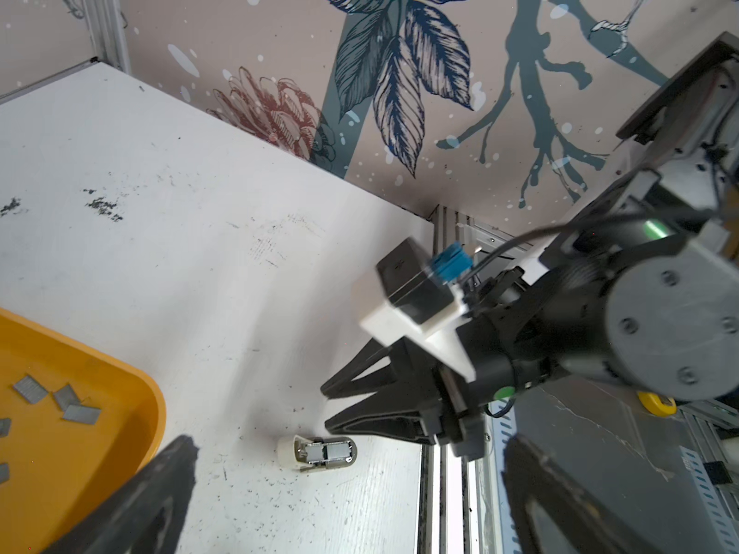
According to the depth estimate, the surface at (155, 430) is 24.2 centimeters from the camera.
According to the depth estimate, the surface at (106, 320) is 32.4 centimeters from the camera.
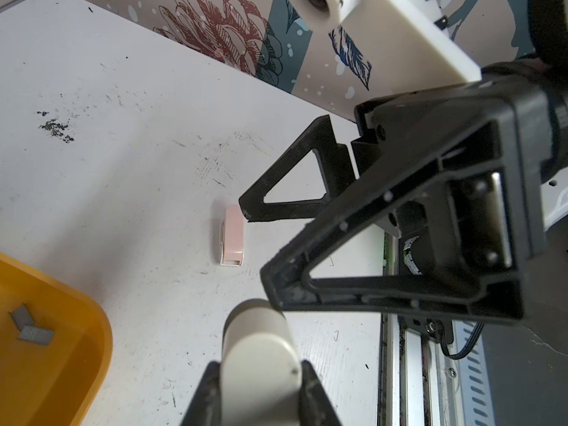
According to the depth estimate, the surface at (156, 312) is 30.8 centimeters from the camera.
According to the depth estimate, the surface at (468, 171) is 8.5 centimeters from the camera.
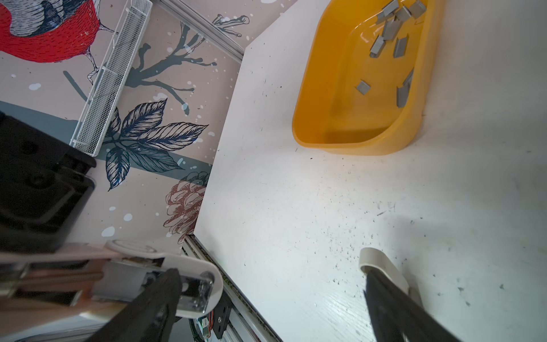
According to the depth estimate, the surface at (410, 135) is 20.8 centimeters from the camera.
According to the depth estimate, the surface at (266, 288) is 34.2 centimeters from the camera.
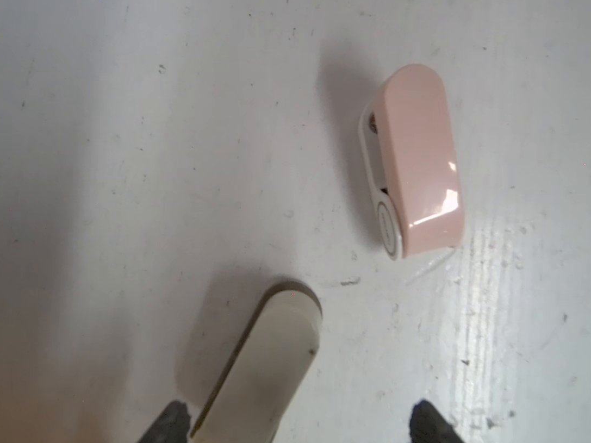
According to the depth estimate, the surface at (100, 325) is 15.9 centimeters from the camera.
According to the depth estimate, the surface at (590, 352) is 15.9 centimeters from the camera.
